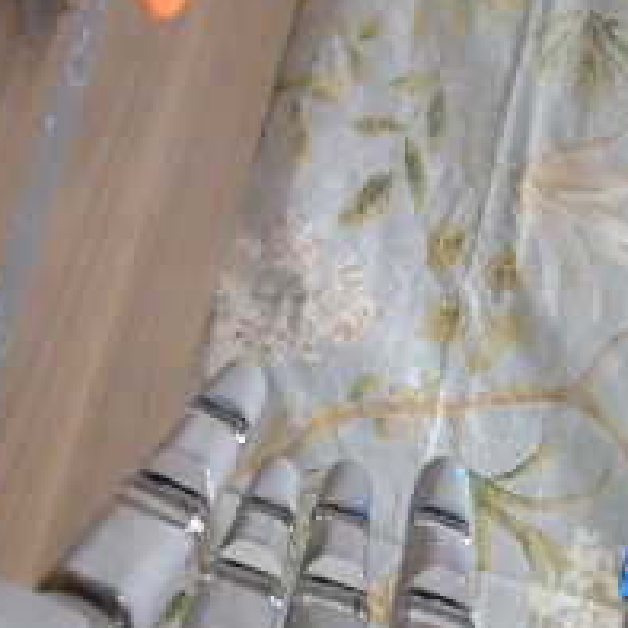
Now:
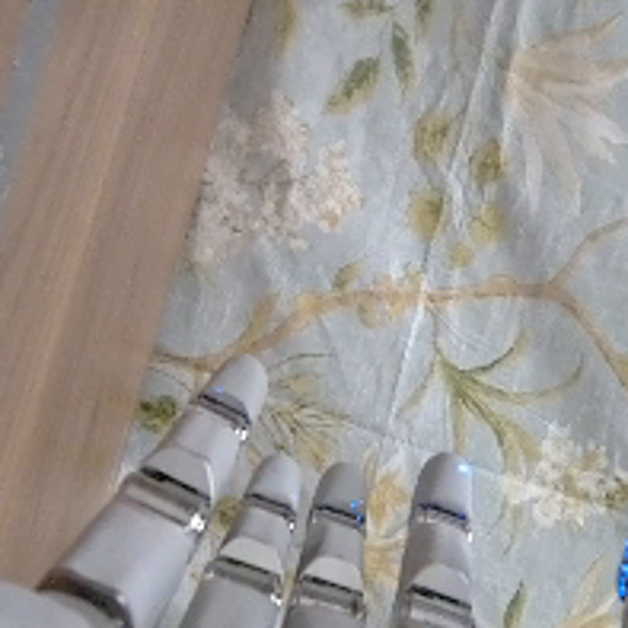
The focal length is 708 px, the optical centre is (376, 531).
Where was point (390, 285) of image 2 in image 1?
[408, 394]
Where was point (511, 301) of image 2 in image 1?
[532, 406]
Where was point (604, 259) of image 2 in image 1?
[627, 363]
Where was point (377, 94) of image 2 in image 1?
[390, 207]
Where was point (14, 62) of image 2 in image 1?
[16, 217]
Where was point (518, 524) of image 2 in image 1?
out of view
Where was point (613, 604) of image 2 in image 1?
out of view
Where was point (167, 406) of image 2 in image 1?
hidden
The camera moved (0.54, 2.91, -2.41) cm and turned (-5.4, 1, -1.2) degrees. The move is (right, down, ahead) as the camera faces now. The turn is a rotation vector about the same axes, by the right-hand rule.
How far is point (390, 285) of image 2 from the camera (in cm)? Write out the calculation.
In image 1: (408, 394)
Lens distortion: small, but non-square pixels can throw off triangulation
Depth by eye ≈ 51.0 cm
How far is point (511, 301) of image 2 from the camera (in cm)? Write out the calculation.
In image 1: (532, 406)
Lens distortion: small, but non-square pixels can throw off triangulation
Depth by eye ≈ 52.1 cm
